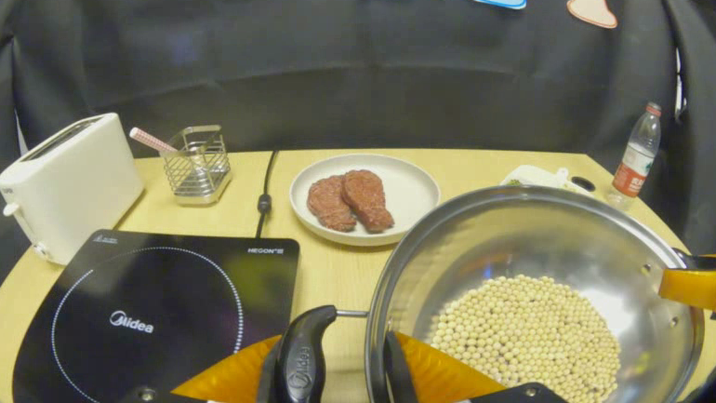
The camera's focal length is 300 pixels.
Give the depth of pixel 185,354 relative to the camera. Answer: Roughly 176 mm
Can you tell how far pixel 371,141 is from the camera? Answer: Roughly 661 mm
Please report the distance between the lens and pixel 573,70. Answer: Roughly 541 mm
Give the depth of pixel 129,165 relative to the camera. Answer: Roughly 404 mm
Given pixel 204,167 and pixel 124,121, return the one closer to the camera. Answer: Pixel 204,167
